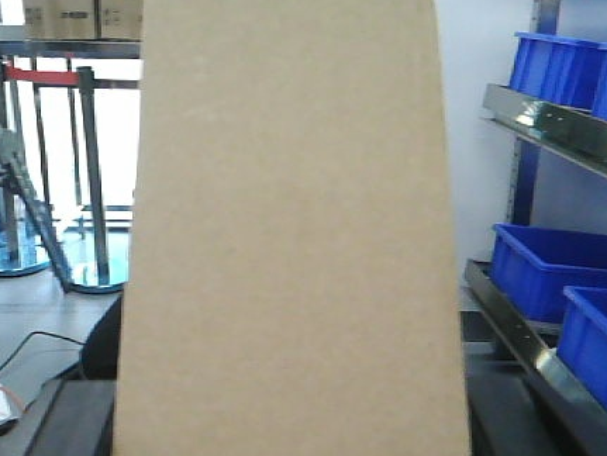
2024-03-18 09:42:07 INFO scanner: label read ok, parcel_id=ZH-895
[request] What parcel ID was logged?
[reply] The logged parcel ID was ZH-895.
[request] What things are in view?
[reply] Cardboard, blue bins, metal shelves, barrier posts, a cable
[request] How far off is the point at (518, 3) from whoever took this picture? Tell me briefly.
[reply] 74.3 inches.
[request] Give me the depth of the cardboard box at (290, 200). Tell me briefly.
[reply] 3.6 inches from the camera.
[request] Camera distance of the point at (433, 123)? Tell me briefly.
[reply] Its depth is about 3.8 inches.
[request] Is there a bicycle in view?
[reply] No, there isn't.
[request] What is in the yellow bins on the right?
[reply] The bins on the right are blue, not yellow, and I can't see what is inside them.
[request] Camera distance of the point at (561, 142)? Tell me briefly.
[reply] I'd estimate 60.2 inches.
